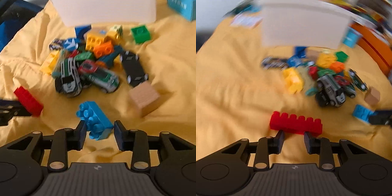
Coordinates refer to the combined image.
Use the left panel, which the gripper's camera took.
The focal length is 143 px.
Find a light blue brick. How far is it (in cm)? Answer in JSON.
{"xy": [95, 120], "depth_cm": 13.9}
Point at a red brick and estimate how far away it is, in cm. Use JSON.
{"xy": [28, 100], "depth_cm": 21.0}
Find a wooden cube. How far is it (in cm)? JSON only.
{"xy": [145, 98], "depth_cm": 16.3}
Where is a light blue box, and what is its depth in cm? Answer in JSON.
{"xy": [188, 1], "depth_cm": 23.4}
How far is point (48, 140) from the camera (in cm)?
8.6
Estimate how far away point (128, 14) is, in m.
0.274
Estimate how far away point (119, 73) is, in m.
0.222
